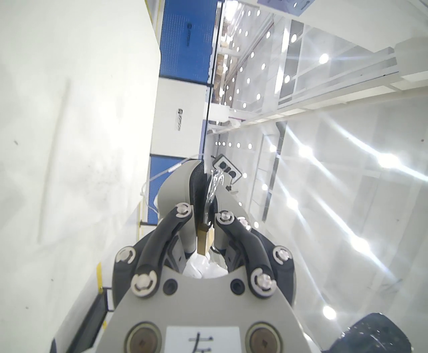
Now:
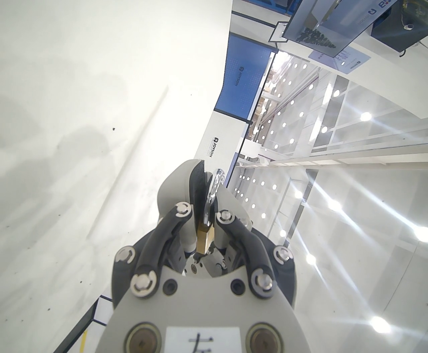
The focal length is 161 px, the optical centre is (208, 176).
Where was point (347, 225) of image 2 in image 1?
[319, 167]
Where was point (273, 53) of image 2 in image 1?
[219, 3]
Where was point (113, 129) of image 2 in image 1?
[14, 142]
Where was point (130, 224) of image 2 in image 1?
[87, 220]
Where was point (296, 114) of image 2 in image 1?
[258, 67]
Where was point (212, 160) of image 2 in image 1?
[182, 134]
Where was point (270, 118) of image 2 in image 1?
[233, 76]
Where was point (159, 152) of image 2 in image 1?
[92, 145]
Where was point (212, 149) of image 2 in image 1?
[178, 123]
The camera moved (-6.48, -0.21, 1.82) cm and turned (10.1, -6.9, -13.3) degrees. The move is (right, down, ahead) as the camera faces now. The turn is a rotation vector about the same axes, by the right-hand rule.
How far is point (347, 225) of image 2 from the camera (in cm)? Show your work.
Match in image 1: (319, 167)
Lens distortion: too large to triangulate
Depth by eye ≈ 466.0 cm
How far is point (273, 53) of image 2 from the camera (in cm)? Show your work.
Match in image 1: (219, 3)
Lens distortion: too large to triangulate
Depth by eye ≈ 277.4 cm
